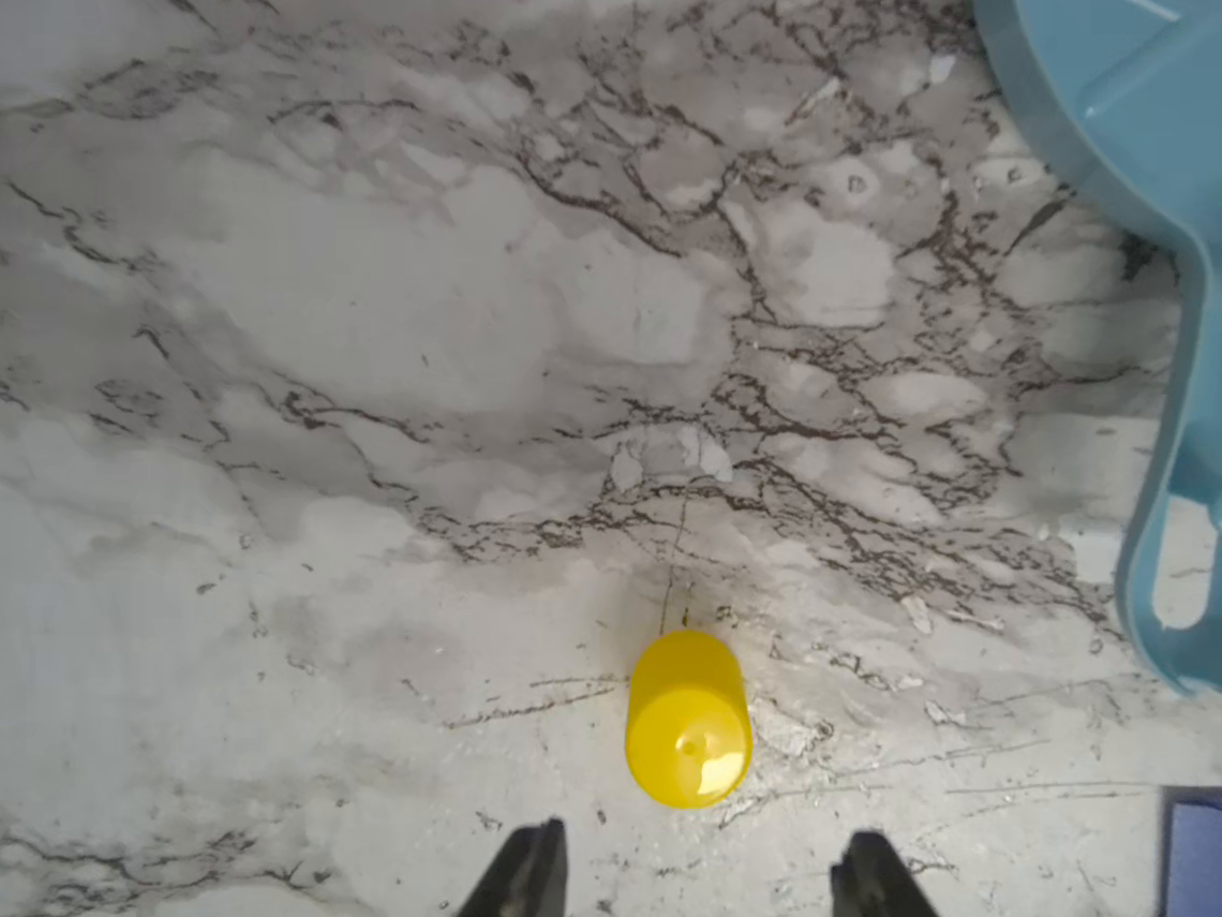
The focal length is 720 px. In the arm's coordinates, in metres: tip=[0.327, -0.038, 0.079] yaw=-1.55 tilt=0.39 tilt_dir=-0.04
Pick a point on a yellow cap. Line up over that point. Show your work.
Yellow cap: at (687, 721)
Spot straight below the gripper: (683, 713)
Error right in the image ~ 0.001 m
Error up in the image ~ -0.001 m
Image right, in the arm's axes = (cos(yaw), sin(yaw)) = (cos(-1.55), sin(-1.55)) = (0.021, -1.000)
Image up, in the arm's axes = (-sin(yaw), cos(yaw)) = (1.000, 0.021)
Move = error right * image right + error up * image up = 0.001 * (0.021, -1.000) + (-0.001) * (1.000, 0.021) = (-0.001, -0.001) m
New position = tip + move = (0.327, -0.038) + (-0.001, -0.001) = (0.326, -0.039) m
Distance to move = sqrt((-0.001)**2 + (-0.001)**2) = 0.001 m
Lined up already (within 0.02 m)? 0.001 < 0.02, so yes
